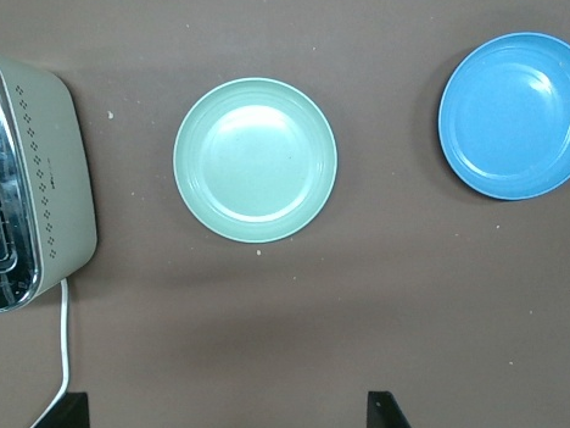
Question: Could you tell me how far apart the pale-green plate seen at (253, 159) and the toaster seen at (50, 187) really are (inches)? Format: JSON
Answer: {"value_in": 9.4}

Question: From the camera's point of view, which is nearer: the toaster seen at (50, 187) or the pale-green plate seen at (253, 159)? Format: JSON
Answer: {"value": "toaster"}

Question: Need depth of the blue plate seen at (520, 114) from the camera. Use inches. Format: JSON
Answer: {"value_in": 23.6}

